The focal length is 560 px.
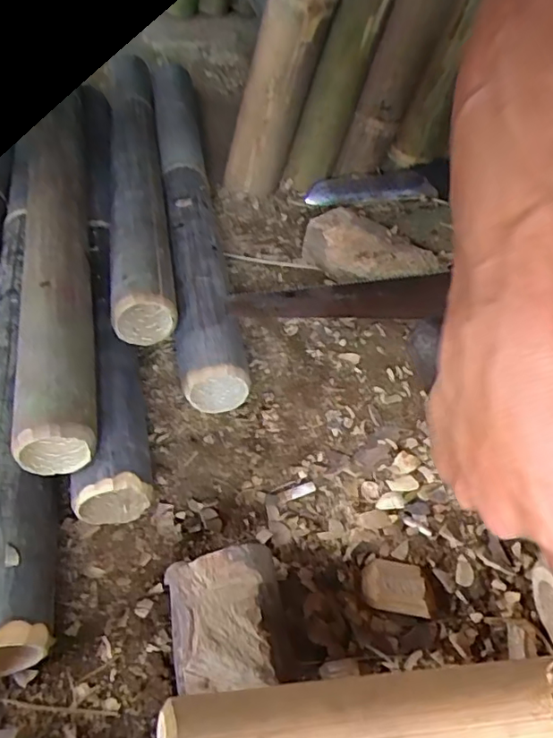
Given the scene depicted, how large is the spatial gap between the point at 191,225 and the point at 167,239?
0.05 meters

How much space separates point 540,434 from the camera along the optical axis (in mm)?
232

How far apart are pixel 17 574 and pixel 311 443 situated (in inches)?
9.99

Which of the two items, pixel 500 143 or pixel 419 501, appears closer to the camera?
pixel 500 143

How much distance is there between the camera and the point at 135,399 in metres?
0.47

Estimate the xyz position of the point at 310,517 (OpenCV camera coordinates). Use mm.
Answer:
(28, 120, 458)

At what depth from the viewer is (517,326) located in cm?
23.3

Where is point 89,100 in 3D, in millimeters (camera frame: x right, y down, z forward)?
(-229, -327, 688)

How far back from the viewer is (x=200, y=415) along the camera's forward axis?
0.51 meters

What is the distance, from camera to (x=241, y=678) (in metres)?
0.32

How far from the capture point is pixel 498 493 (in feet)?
0.82

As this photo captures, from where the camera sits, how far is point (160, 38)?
3.102 feet

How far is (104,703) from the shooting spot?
352 mm

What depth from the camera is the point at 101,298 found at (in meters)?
0.51

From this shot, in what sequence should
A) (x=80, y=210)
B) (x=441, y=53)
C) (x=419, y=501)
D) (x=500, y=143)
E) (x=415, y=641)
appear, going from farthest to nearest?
(x=441, y=53) > (x=80, y=210) > (x=419, y=501) > (x=415, y=641) > (x=500, y=143)

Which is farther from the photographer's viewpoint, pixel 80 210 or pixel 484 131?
pixel 80 210

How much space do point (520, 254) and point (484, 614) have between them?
292mm

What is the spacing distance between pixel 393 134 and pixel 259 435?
1.603 ft

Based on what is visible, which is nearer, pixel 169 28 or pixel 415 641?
pixel 415 641

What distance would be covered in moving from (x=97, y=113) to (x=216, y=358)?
0.41 m

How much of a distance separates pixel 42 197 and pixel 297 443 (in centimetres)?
33.4

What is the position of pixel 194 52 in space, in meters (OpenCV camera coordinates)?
(-0.142, -0.549, 0.978)

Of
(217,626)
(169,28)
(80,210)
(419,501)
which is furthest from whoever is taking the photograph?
(169,28)
